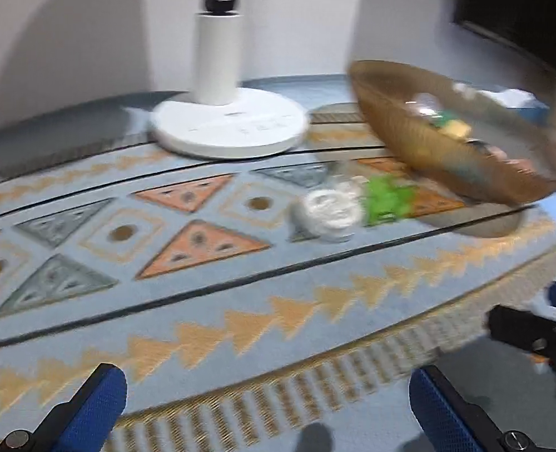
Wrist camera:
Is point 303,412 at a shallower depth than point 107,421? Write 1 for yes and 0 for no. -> 0
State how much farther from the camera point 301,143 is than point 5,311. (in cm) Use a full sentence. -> Taking point 5,311 as the reference, point 301,143 is farther away by 18.1 centimetres.
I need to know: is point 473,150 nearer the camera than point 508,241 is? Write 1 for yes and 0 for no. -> 1
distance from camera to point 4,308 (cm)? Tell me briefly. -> Point 4,308 has a depth from the camera of 15.5 centimetres.
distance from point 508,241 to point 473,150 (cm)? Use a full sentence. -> Taking depth into account, point 508,241 and point 473,150 are 10.6 centimetres apart.
